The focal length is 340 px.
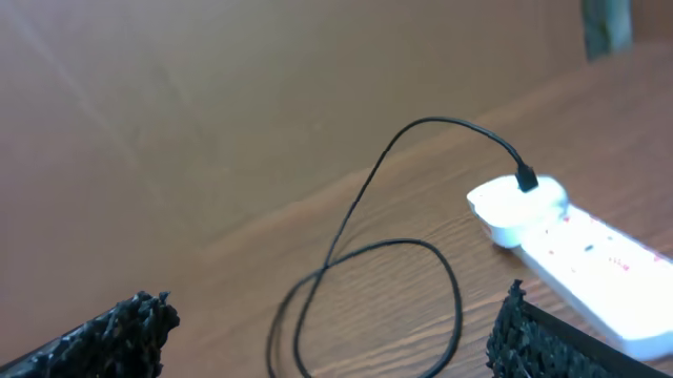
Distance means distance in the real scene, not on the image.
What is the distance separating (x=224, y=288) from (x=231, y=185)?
20.6cm

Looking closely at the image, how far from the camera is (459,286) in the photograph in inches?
12.34

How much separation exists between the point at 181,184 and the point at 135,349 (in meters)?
0.591

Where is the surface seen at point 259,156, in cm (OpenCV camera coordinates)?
(-13.3, -5.5, 61.4)

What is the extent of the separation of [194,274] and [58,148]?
1.047 ft

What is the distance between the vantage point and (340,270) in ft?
1.344

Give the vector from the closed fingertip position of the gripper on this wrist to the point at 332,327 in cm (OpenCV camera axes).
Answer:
(0.0, 10.5, 24.6)

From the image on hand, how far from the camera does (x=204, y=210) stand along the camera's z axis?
64.6 centimetres

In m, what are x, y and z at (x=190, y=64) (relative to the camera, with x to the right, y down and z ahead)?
(-0.229, -0.198, 0.546)

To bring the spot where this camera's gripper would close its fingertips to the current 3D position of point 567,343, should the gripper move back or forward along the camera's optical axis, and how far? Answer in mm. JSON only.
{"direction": "back", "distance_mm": 27}

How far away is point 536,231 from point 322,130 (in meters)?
0.397

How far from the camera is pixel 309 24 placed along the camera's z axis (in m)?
0.537

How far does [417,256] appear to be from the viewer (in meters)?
0.371

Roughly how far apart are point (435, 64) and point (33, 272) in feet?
2.815

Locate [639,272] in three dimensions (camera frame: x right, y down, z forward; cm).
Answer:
(20.3, 5.7, 22.4)

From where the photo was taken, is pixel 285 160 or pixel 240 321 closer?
pixel 240 321

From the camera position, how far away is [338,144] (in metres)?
0.616

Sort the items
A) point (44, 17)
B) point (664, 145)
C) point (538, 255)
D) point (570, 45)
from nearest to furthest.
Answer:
1. point (538, 255)
2. point (664, 145)
3. point (44, 17)
4. point (570, 45)

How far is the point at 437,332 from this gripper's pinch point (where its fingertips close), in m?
0.226

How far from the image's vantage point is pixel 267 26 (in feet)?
1.749

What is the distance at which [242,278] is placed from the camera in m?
0.493

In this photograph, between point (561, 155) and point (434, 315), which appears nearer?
point (434, 315)

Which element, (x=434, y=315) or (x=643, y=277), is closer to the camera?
(x=643, y=277)

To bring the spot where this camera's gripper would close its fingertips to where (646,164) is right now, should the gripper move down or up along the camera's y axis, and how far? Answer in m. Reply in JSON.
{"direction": "up", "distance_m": 0.058}

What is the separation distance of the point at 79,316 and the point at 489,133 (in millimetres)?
769

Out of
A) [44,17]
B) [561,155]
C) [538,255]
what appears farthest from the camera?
[44,17]

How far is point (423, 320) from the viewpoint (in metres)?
0.300
